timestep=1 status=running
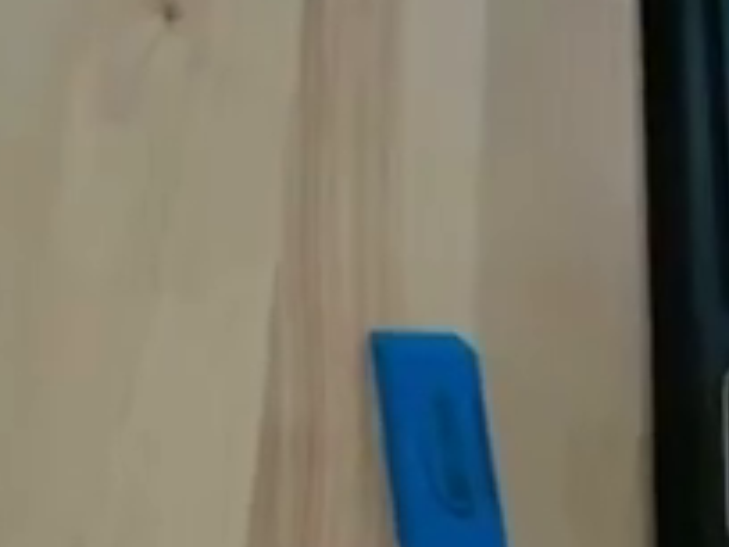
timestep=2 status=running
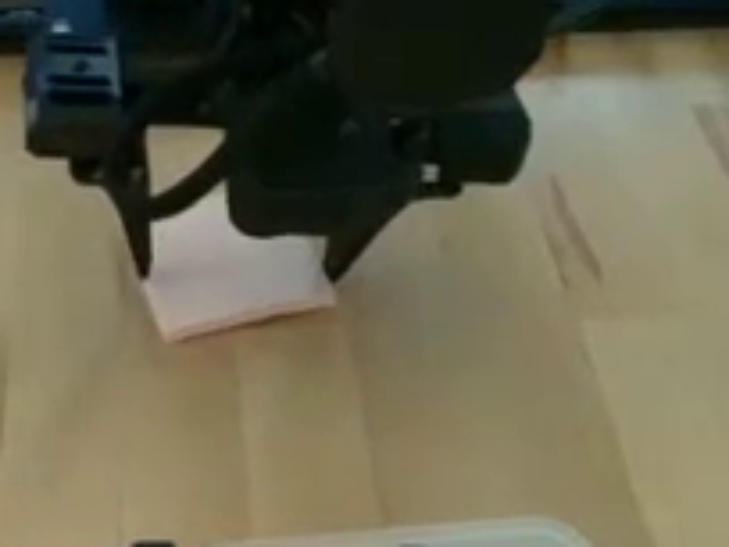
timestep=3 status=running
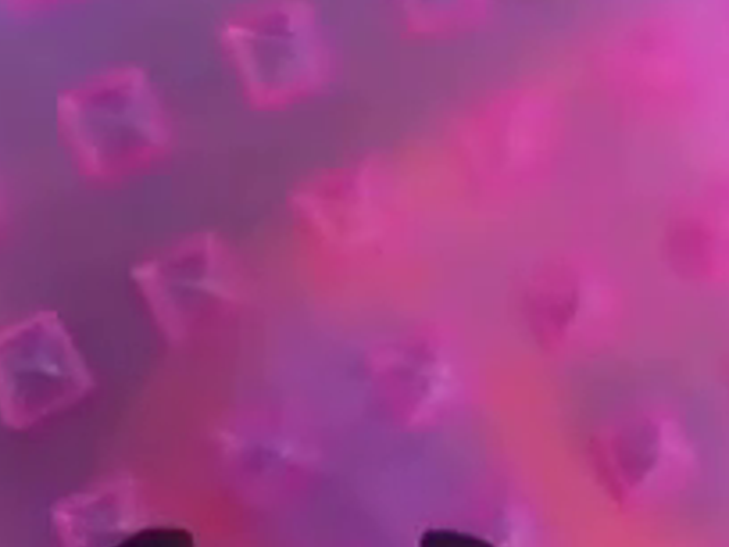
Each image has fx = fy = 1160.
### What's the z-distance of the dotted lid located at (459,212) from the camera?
It's 0.155 metres away.

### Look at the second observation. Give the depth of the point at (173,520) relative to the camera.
About 0.411 metres from the camera.

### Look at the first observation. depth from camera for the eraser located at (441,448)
0.232 metres or so.

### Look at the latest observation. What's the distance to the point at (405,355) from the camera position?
0.152 metres or so.

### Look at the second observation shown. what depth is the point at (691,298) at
Its depth is about 0.521 metres.

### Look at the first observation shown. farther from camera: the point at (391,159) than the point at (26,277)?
yes

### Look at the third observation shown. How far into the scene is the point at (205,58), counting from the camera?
0.145 metres or so.

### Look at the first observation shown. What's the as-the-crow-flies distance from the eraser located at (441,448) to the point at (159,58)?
Around 0.098 metres, point to point.

